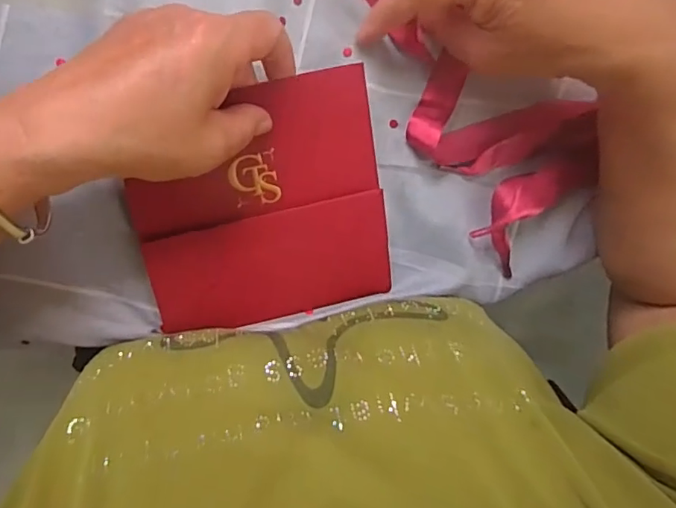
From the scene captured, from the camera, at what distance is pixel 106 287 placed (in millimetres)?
290

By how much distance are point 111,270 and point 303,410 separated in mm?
131

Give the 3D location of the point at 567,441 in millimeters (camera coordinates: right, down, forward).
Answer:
(98, 80, 257)

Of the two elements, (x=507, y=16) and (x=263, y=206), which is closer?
(x=507, y=16)

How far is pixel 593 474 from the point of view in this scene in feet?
0.789

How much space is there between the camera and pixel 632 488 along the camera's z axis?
235mm

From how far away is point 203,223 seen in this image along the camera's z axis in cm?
28.8

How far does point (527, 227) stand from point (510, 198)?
0.115 feet

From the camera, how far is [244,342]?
0.949ft

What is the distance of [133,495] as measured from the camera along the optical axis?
222 mm

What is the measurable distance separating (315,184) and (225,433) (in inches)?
5.40

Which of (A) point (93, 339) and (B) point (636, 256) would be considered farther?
(B) point (636, 256)

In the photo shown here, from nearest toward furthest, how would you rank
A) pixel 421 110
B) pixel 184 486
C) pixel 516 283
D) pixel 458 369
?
pixel 184 486 < pixel 458 369 < pixel 421 110 < pixel 516 283

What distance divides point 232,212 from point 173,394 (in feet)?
0.328

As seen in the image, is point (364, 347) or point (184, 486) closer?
point (184, 486)

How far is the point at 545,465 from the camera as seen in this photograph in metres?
0.243

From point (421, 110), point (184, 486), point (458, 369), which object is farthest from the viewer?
point (421, 110)

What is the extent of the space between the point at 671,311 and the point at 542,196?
107 mm

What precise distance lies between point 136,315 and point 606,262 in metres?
0.291

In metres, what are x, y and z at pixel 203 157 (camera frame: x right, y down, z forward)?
(-0.058, -0.042, 0.219)

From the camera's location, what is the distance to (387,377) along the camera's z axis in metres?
0.277

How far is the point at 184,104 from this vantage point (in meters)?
0.202

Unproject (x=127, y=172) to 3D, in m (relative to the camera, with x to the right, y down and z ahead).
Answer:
(-0.085, -0.033, 0.201)
